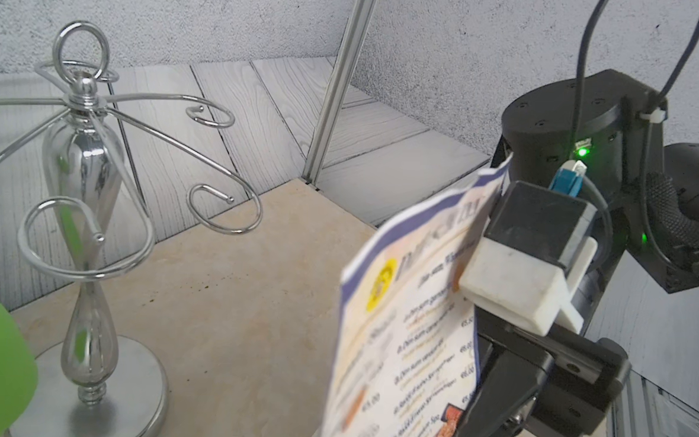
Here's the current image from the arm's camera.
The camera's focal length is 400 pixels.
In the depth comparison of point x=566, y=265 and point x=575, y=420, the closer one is point x=566, y=265.
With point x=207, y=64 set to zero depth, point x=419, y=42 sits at ten inches.
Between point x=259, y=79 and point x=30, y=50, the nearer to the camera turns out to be point x=30, y=50.
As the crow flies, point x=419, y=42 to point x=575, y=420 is twenty-eight inches.
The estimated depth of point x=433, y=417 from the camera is seven inches.
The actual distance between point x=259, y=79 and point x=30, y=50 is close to fourteen inches.
